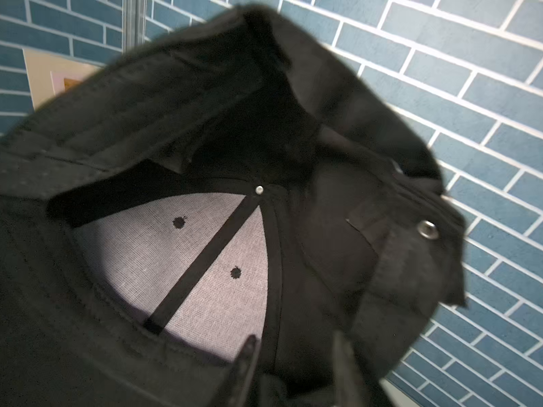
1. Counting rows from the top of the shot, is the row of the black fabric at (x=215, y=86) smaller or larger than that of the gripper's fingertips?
The row number is smaller for the black fabric at (x=215, y=86).
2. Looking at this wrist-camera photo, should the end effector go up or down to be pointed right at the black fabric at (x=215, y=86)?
Up in the wrist-cam view.
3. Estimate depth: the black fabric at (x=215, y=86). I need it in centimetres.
It's 9.9 cm away.
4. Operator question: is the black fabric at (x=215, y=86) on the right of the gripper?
Nope.
